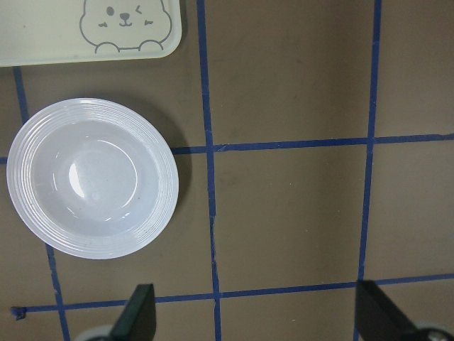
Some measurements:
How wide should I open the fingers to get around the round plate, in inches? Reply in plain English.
Probably around 8.8 inches.

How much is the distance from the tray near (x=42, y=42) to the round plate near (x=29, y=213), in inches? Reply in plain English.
Best guess: 8.8 inches.

